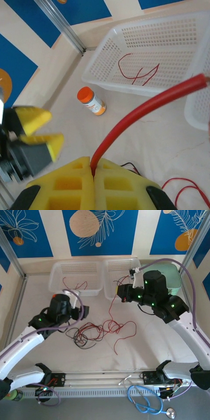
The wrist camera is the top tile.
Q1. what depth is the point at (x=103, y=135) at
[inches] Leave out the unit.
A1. 21.9

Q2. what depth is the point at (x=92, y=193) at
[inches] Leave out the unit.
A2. 2.4

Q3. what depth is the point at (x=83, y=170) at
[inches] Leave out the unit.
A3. 3.0

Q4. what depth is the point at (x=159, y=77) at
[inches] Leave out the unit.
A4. 21.7

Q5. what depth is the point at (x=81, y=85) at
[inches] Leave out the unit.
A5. 29.3

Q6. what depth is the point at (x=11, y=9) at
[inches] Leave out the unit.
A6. 24.8

